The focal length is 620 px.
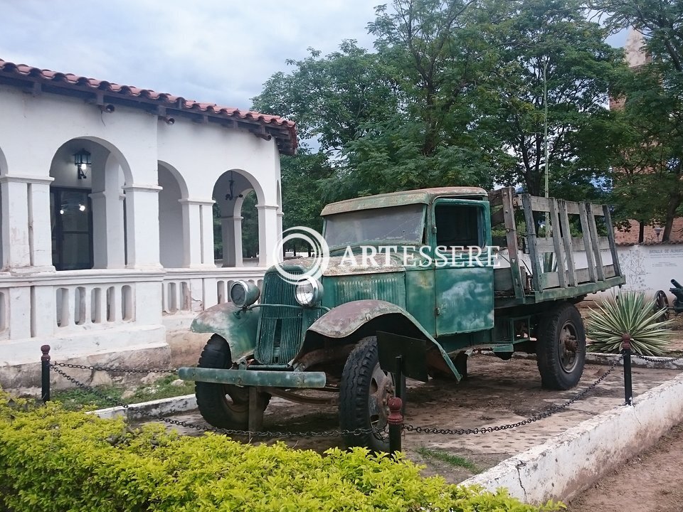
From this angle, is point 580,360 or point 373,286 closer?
point 373,286

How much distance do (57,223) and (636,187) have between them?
16569 millimetres

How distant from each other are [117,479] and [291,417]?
355 cm

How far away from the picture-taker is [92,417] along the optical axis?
404 cm

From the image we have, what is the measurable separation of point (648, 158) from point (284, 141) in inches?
569

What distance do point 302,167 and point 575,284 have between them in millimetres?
12902

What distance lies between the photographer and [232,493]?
2.63m

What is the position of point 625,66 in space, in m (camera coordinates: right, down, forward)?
(9.14, -6.12, 19.39)

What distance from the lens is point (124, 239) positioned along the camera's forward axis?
32.9 feet

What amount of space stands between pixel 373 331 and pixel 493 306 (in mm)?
1887

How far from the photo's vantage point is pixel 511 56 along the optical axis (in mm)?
18992

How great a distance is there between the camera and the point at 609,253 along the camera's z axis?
18.3 m

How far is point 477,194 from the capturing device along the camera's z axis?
6.57 metres

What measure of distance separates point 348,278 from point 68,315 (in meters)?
4.31

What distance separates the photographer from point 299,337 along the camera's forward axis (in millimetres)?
5254

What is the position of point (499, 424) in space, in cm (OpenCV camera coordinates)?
(153, 163, 590)

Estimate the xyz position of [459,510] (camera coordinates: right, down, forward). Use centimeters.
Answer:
(48, 103, 247)

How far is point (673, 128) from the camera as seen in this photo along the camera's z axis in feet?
51.8

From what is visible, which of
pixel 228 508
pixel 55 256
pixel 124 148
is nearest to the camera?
pixel 228 508

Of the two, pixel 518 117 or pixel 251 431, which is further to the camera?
pixel 518 117

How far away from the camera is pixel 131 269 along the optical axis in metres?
8.84

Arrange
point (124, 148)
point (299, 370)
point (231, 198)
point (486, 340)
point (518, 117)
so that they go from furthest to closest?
1. point (518, 117)
2. point (231, 198)
3. point (124, 148)
4. point (486, 340)
5. point (299, 370)
